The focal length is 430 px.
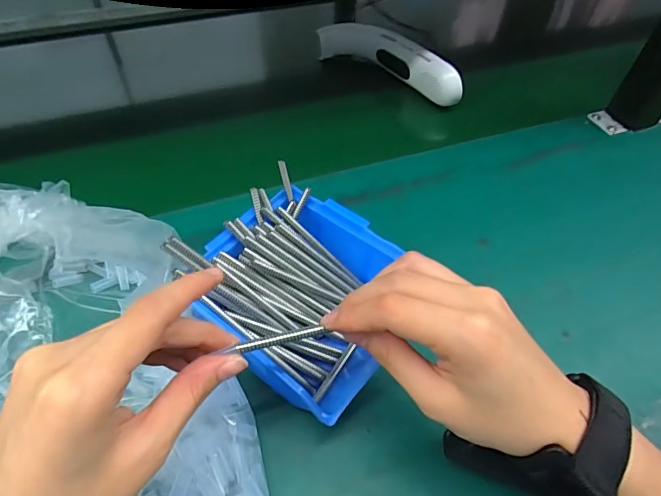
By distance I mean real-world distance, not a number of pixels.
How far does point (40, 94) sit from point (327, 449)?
169.0 cm

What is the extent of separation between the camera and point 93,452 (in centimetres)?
15.6

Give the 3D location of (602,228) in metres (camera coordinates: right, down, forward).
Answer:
(0.256, -0.018, 0.409)

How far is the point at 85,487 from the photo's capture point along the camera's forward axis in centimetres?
15.6

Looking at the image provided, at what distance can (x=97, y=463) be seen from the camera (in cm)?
15.9

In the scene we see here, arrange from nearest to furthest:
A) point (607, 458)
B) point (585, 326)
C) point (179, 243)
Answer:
point (607, 458) → point (179, 243) → point (585, 326)

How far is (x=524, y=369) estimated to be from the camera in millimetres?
192

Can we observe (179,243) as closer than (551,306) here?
Yes

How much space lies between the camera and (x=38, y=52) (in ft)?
4.62

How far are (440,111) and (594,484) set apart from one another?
0.45 m

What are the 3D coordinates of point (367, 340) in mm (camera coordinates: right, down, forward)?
(19, 48, 227)

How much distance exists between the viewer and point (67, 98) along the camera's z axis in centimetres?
150.9

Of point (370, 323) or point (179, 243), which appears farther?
point (179, 243)

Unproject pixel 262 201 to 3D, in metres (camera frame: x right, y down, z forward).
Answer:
(-0.050, -0.034, 0.317)

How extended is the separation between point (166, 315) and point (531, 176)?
39.9 cm

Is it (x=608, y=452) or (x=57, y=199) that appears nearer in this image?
(x=608, y=452)

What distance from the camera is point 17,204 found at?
0.33 metres

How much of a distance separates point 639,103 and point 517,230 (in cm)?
23.1

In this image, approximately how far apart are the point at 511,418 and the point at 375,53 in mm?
498

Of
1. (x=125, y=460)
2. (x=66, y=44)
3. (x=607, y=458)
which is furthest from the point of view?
(x=66, y=44)

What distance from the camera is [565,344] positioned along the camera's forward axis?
339 millimetres

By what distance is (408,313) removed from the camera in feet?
0.64

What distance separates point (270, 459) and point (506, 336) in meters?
0.17
